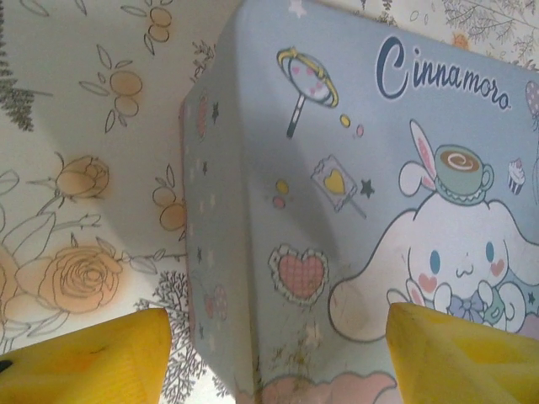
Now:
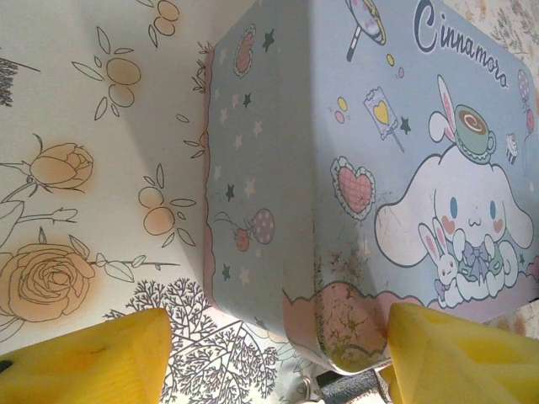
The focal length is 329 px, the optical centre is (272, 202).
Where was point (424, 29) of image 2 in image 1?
moved
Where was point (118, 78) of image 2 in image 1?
[121, 91]
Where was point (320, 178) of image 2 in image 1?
moved
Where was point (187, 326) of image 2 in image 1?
hidden
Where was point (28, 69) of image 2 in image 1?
[42, 95]
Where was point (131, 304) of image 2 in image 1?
[157, 293]
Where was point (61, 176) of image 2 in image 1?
[83, 186]
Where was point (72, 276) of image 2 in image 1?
[103, 272]
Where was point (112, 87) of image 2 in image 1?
[117, 99]
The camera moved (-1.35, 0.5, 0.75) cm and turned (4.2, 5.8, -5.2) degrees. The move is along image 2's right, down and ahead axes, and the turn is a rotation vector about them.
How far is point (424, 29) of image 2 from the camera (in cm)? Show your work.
Match in image 1: it moved, so can't triangulate
Depth ≈ 11.8 cm
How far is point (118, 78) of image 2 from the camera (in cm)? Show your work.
Match in image 1: (121, 91)
Lens distortion: small
Corrected for the turn = (121, 91) rotated by (-4.2, -5.8, 5.2) degrees = (93, 97)
Parallax in x = 93 - 118 = -25 px
Pixels from centre = 93 - 272 = -179 px
Depth = (focal length × move right - pixels from centre × move ahead) / parallax = (329 × (-1.35) - (-179) × 0.75) / (-25) = (-444.15 - (-134.25)) / (-25) = -309.9 / (-25) = 12.4 cm
